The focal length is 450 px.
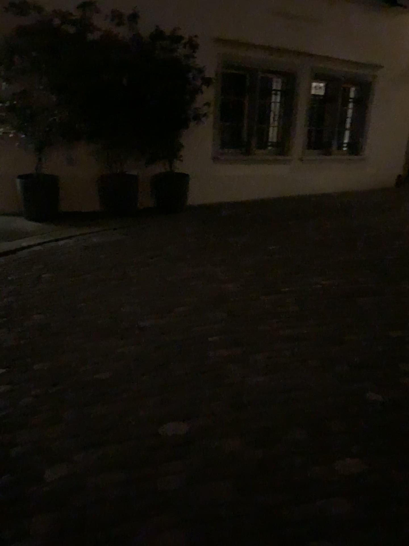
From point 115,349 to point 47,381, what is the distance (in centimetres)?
46

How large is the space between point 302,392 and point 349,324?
939 mm

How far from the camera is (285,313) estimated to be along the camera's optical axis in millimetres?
3262

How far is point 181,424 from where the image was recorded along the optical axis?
2.09 m

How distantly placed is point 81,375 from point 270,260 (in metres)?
2.49

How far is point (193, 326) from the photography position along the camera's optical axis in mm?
3074

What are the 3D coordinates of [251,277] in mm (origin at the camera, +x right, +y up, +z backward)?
(421, -91, -3996)

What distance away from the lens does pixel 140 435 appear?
2020mm

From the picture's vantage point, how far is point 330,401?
2254 millimetres

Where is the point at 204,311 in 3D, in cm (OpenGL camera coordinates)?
(1, -32, -330)

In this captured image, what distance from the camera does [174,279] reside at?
394cm

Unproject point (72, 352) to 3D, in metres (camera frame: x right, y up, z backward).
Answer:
(-0.79, -0.51, -2.72)

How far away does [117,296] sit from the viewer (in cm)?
355

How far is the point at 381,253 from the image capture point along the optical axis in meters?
4.70

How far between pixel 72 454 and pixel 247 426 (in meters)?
0.77

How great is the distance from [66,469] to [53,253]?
3185mm

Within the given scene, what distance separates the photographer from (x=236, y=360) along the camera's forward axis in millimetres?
2648
